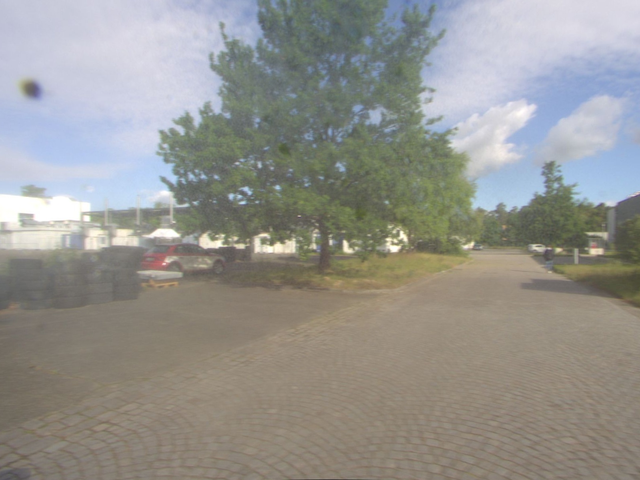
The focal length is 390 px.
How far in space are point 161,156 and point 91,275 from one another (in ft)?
12.4

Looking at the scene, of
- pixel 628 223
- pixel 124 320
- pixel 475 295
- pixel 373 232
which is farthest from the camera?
pixel 628 223

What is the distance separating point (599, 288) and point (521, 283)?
2.60 m

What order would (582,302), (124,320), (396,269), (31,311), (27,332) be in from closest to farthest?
1. (27,332)
2. (124,320)
3. (31,311)
4. (582,302)
5. (396,269)

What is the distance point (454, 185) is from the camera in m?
29.8

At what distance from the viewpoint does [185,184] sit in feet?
50.9

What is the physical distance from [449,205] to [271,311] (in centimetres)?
2375

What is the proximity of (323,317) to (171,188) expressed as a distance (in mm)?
8512

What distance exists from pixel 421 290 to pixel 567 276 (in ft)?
35.5

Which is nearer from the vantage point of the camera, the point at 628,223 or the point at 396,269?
the point at 396,269

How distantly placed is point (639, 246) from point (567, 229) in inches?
1446

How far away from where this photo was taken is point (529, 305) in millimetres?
9828

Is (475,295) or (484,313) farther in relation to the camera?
(475,295)

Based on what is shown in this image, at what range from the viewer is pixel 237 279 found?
615 inches

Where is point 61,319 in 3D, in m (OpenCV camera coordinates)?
(-5.02, 1.48, 7.73)

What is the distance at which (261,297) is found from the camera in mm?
10998

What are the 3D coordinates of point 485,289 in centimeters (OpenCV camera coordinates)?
(584, 166, 1369)

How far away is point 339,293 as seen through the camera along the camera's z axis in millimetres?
12693

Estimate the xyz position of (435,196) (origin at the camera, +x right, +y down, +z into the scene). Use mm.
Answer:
(8986, -3270, 30285)

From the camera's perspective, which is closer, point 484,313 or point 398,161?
point 484,313

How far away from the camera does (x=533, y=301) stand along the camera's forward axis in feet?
34.8

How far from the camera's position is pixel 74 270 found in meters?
9.29

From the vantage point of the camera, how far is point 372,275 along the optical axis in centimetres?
1553
